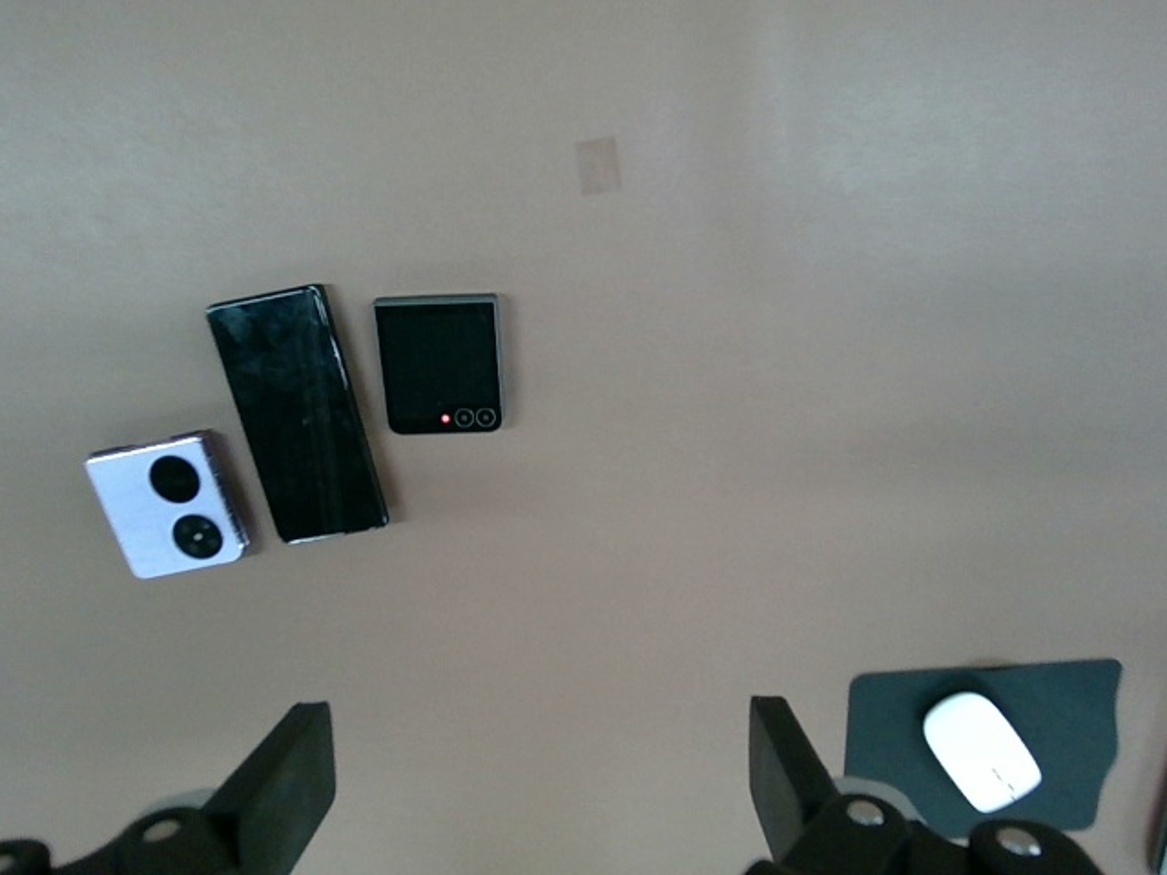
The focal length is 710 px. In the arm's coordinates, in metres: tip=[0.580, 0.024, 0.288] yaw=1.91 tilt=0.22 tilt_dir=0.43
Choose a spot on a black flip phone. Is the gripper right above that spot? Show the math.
Black flip phone: pixel (278, 341)
Going straight down, the gripper lands at: (561, 399)
Gap right in the picture ≈ -0.170 m
Gap up in the picture ≈ 0.043 m
Picture right, in the arm's axes = (cos(yaw), sin(yaw)) = (cos(1.91), sin(1.91)) = (-0.333, 0.943)
Picture up, in the arm's axes = (-sin(yaw), cos(yaw)) = (-0.943, -0.333)
Move = gap right × picture right + gap up × picture up = -0.170 × (-0.333, 0.943) + 0.043 × (-0.943, -0.333) = (0.016, -0.175) m
Target = tip + move = (0.580, 0.024) + (0.016, -0.175) = (0.596, -0.151) m
Distance to move = √(0.016² + (-0.175)²) = 0.176 m
Lined up (within 0.02 m)? 0.176 ≥ 0.02, so no
